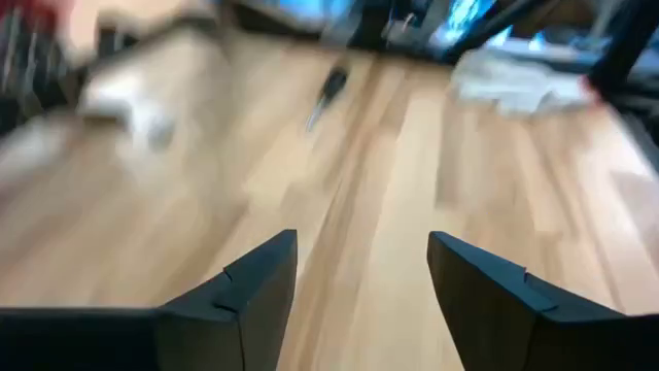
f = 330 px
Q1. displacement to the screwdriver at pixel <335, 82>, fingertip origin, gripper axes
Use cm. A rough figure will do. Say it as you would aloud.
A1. One centimetre left, four centimetres up, thirty-eight centimetres forward

